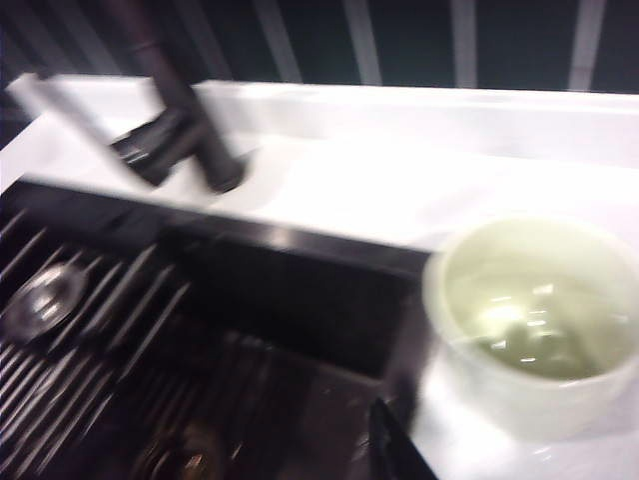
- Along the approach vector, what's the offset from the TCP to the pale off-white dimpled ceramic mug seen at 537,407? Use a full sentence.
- The along-axis distance from the fingertips to the pale off-white dimpled ceramic mug seen at 537,407 works out to 7.2 cm.
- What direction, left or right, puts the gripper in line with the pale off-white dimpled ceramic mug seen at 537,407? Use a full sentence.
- With respect to the fingers, the pale off-white dimpled ceramic mug seen at 537,407 is located on the right.
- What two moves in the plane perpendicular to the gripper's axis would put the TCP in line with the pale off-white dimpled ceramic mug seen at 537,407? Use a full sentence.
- The sideways and vertical offset from the gripper's axis to the pale off-white dimpled ceramic mug seen at 537,407 is 10.1 cm to the right and 8.6 cm down.
